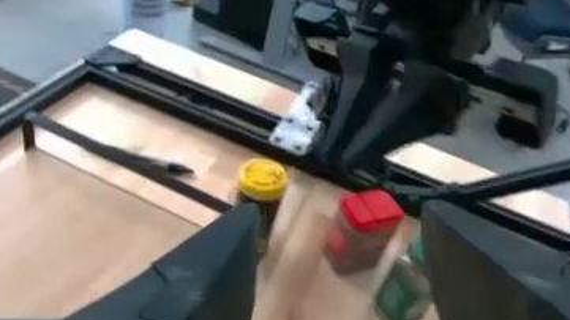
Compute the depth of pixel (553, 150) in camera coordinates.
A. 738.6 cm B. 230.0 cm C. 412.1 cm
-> B
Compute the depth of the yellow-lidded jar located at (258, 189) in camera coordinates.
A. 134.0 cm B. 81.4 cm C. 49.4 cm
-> C
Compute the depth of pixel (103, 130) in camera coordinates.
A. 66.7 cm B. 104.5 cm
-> A
